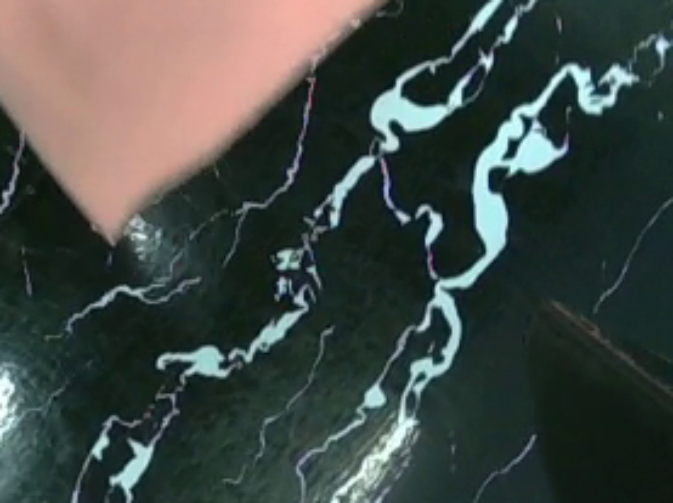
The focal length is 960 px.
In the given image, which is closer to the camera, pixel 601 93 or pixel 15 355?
pixel 15 355

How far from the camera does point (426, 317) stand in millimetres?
319

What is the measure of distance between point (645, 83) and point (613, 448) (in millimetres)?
243

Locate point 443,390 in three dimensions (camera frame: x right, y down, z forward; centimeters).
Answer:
(3.5, 4.6, 32.2)

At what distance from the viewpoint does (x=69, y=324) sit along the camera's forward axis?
287mm

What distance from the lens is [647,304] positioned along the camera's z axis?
0.341 metres

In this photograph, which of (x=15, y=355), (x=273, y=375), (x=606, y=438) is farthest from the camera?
(x=273, y=375)

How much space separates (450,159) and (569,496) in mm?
193

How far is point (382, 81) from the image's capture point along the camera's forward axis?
0.309 meters

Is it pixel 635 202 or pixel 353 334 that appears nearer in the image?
pixel 353 334

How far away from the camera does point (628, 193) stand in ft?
1.102

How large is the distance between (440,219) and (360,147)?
0.119ft

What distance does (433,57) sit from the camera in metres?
0.313

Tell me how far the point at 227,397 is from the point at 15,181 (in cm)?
9.4

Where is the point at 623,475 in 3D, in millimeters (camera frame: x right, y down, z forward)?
(33, 26, 116)

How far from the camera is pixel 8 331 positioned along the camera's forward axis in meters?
0.282

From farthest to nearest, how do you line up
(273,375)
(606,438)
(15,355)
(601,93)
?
(601,93)
(273,375)
(15,355)
(606,438)

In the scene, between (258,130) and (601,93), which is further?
(601,93)

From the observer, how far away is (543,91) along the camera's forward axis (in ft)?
1.065

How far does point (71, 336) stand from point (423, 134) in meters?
0.130

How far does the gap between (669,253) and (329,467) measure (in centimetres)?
14.0

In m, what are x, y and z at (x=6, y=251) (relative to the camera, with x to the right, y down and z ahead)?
(-0.100, 0.000, 0.280)

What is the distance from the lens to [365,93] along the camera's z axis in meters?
0.308
